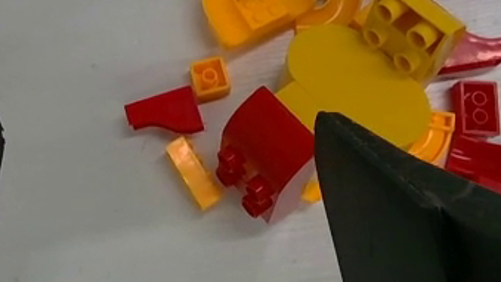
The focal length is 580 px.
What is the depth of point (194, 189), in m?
0.246
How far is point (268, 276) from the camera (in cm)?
24.6
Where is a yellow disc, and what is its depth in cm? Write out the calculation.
Location: (334, 74)
Endpoints: (285, 67), (426, 98)
Size in the image = sqrt((426 - 285)^2 + (98 - 67)^2) = 144 px
True size ≈ 5.5 cm
Depth = focal length * true size / size in the image = 580 * 5.5 / 144 = 22.2 cm
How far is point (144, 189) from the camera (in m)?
0.260
